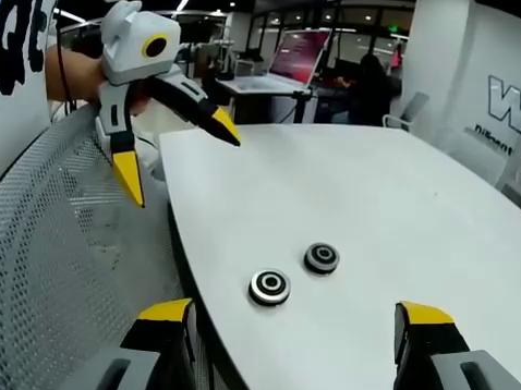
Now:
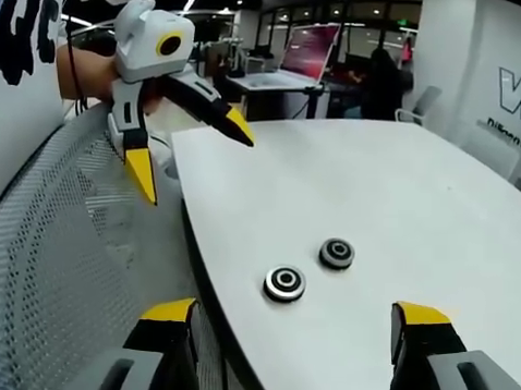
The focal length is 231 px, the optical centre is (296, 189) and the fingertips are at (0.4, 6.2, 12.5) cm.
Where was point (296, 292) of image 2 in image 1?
[280, 296]
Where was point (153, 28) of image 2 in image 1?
[138, 30]
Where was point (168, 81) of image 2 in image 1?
[155, 81]
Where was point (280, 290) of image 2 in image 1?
[265, 293]
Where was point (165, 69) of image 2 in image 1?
[151, 70]
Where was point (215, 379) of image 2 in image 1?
[202, 380]
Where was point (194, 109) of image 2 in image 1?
[181, 109]
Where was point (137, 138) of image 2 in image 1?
[124, 141]
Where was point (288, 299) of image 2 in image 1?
[273, 302]
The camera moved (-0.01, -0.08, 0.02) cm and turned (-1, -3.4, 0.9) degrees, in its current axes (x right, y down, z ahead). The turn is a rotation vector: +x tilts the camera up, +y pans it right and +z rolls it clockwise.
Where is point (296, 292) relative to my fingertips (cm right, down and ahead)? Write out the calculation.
Same point in image 1: (280, 296)
Lens distortion: small
Corrected for the turn = (280, 296) rotated by (1, 3.4, -0.9) degrees = (295, 291)
Disparity in x = 295 − 296 = -1 px, too small to triangulate
Estimated depth ≈ 21.5 cm
Right of the camera ≈ 0.0 cm
Down from the camera ≈ 10.4 cm
From the fingertips = (right, down, depth) − fingertips = (0.0, 10.4, 21.5) − (0.4, 6.2, 12.5) = (-0.4, 4.2, 9.0) cm
Between the fingers? no
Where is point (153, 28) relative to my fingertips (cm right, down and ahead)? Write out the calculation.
Same point in image 1: (138, 30)
Lens distortion: too large to triangulate
Estimated depth ≈ 13.2 cm
Right of the camera ≈ -12.2 cm
Down from the camera ≈ -13.7 cm
From the fingertips = (right, down, depth) − fingertips = (-12.2, -13.7, 13.2) − (0.4, 6.2, 12.5) = (-12.6, -19.9, 0.7) cm
Between the fingers? no
